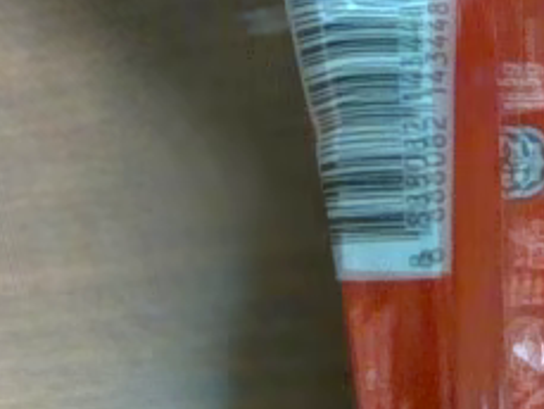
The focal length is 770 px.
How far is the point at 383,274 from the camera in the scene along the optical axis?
0.08 m

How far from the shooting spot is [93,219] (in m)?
0.11

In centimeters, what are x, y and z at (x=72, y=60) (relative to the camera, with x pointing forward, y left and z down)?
(10.8, 2.4, -1.8)

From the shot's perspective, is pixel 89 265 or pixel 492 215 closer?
pixel 492 215

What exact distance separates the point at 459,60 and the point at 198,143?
0.04m

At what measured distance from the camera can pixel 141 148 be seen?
0.11 m

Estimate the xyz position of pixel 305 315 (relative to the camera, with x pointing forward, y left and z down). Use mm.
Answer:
(99, -4, 14)

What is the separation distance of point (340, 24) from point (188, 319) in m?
0.04

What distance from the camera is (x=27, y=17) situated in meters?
0.11

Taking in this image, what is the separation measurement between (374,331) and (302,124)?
0.103ft

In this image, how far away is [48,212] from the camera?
10.9 centimetres

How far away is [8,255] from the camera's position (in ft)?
0.36

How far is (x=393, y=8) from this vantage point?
7.6 centimetres

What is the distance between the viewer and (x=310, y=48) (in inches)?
3.16

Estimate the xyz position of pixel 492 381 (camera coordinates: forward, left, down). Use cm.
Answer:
(7.7, -2.3, 1.8)

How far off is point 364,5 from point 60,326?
6.0cm

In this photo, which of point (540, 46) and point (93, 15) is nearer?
point (540, 46)

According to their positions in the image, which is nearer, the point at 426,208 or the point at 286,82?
the point at 426,208

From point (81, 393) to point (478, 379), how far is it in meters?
0.06

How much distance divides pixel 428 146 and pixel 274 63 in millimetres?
30

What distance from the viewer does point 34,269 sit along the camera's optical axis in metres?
0.11
